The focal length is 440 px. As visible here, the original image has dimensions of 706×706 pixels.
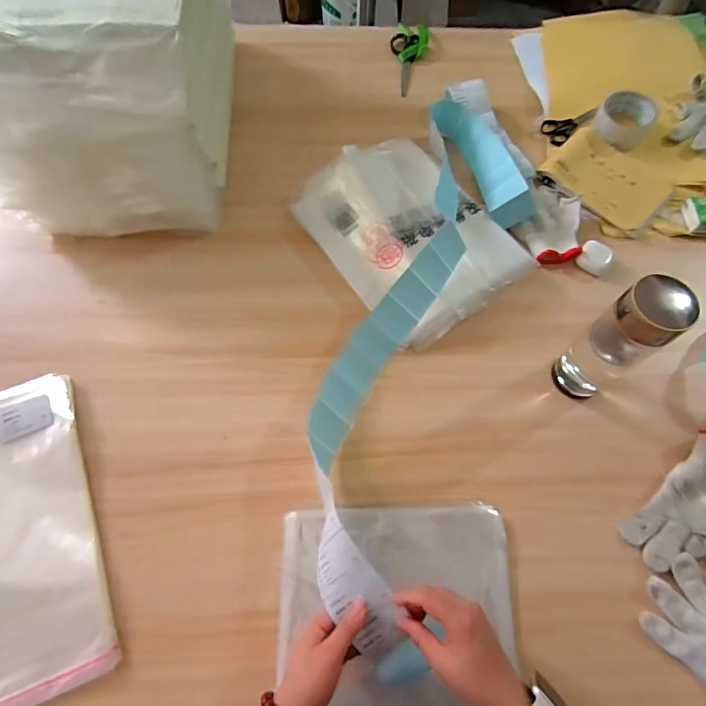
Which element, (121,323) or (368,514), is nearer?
(368,514)

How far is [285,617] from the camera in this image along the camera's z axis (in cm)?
45.6

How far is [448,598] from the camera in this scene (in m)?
0.373

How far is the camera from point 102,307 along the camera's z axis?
0.613 metres

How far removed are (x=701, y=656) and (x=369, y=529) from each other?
360 millimetres

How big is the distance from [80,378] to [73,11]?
415mm

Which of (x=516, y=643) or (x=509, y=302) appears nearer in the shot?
(x=516, y=643)

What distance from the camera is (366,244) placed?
636 millimetres

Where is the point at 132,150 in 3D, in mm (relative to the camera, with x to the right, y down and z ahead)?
(-276, -254, 564)

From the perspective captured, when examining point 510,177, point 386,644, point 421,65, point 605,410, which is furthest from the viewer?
point 421,65

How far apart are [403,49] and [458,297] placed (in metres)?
0.555

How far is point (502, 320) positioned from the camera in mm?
599

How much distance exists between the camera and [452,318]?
593mm

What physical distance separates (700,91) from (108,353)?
1.015m

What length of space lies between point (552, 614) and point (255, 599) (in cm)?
31.8

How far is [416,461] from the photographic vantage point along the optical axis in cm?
52.9

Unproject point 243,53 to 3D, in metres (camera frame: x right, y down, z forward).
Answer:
(-0.195, -0.535, 0.804)

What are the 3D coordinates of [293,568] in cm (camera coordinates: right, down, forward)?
(-6.4, 23.5, 47.2)

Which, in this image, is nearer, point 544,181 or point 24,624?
point 24,624

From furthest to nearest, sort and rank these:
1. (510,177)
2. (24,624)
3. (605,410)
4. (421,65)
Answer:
(421,65) → (510,177) → (605,410) → (24,624)

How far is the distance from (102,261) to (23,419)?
24.1cm

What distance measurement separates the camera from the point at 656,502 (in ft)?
1.618

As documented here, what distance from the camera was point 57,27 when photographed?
477 millimetres
